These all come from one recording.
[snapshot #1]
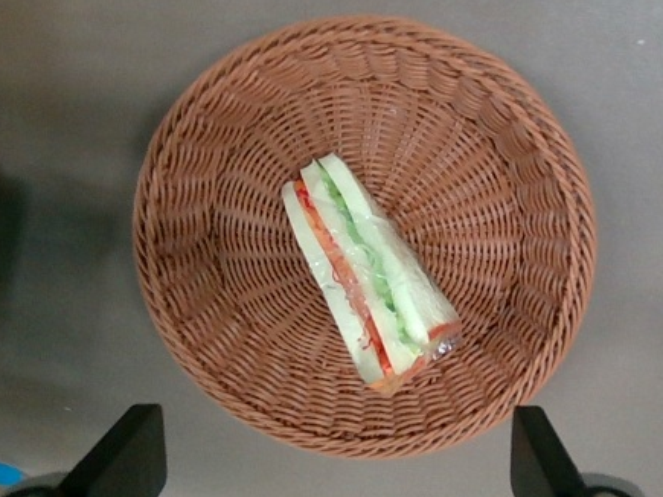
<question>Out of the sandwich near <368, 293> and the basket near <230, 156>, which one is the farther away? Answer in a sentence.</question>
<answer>The basket is farther.</answer>
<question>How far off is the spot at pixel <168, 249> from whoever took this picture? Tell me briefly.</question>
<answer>40.7 centimeters or so.</answer>
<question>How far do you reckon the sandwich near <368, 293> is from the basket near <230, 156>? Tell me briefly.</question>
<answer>15.1 centimeters or so.</answer>
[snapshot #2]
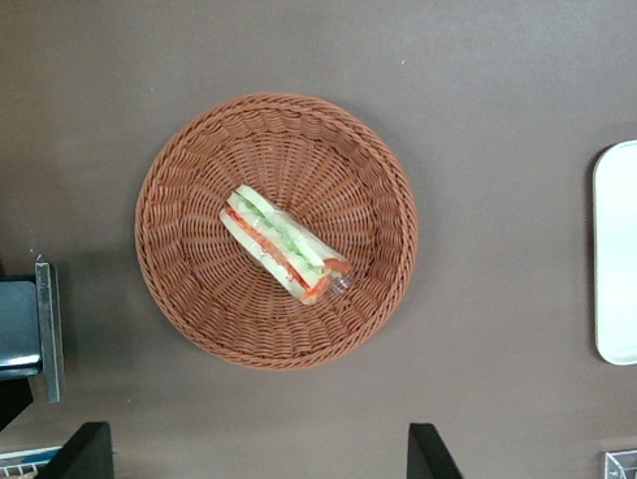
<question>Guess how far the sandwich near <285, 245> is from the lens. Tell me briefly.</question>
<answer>Looks like 47.9 centimeters.</answer>
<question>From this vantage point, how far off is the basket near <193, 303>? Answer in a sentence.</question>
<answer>The basket near <193, 303> sits about 56.0 centimeters away.</answer>
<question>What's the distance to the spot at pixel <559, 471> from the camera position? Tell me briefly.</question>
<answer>65.2 centimeters from the camera.</answer>
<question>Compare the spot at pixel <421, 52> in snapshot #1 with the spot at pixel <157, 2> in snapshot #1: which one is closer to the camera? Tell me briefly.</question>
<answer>The spot at pixel <421, 52> in snapshot #1.</answer>
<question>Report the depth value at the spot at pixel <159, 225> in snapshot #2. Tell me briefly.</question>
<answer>Maybe 53.5 centimeters.</answer>
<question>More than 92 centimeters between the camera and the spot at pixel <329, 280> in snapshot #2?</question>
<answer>No</answer>
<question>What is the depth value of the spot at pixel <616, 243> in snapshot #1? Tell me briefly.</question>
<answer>Looks like 39.7 centimeters.</answer>
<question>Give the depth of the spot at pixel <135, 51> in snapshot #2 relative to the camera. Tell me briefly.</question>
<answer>Approximately 53.2 centimeters.</answer>
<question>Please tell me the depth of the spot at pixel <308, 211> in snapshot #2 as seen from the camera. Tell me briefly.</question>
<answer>Approximately 55.3 centimeters.</answer>
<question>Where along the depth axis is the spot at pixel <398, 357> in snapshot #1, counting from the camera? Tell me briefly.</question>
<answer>Depth: 30.8 centimeters.</answer>
